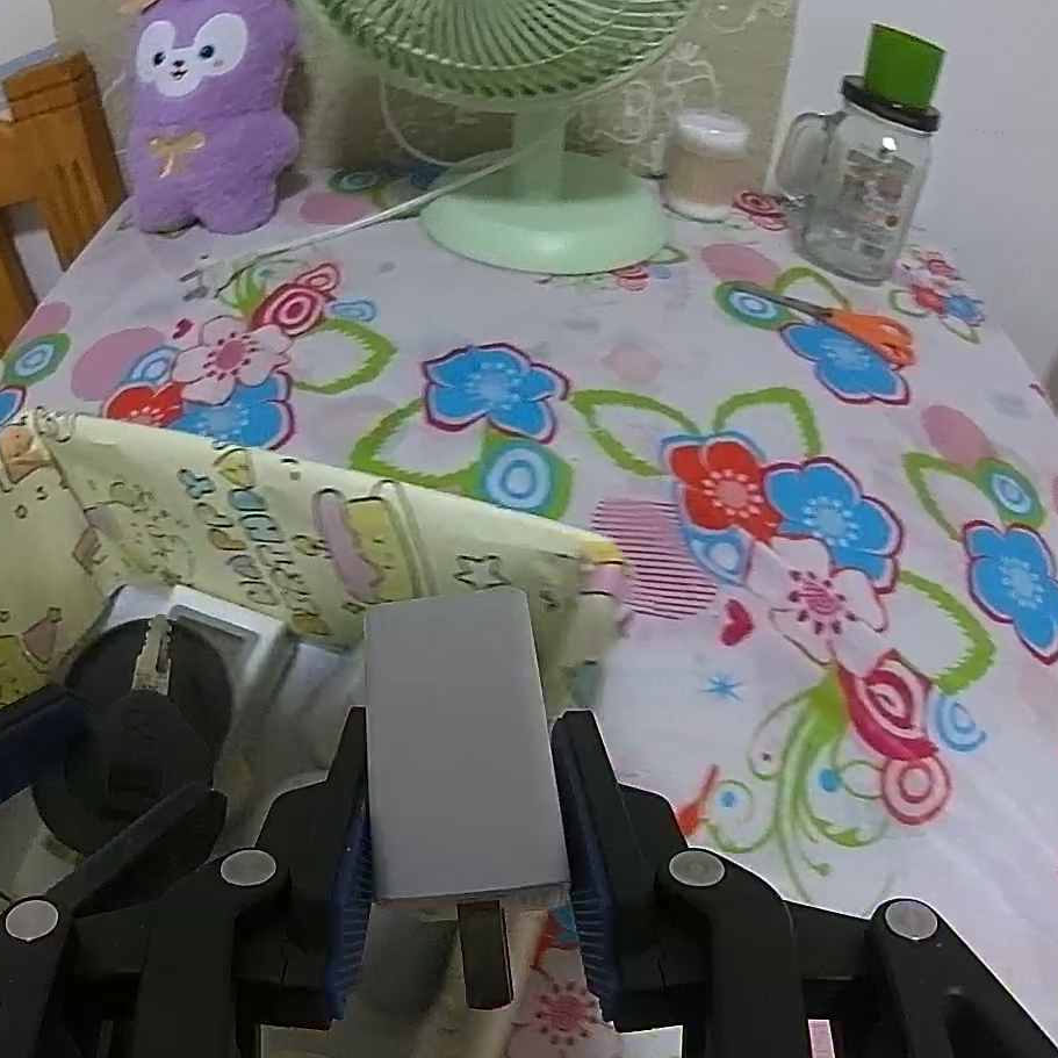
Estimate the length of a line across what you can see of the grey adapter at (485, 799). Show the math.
Physical span ≈ 2.5 cm
Edges: (369, 813), (557, 791)
Apparent span = √((557 - 369)² + (813 - 791)²) = 189 px
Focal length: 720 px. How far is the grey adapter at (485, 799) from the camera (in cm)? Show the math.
Depth = focal length × physical span / apparent span = 720 × 2.5 / 189 = 9.5 cm
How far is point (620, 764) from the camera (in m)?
0.231
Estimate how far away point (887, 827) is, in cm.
21.1
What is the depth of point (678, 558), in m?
0.281
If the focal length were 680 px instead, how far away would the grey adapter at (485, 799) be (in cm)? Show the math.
Depth = focal length × physical span / apparent span = 680 × 2.5 / 189 = 9.0 cm
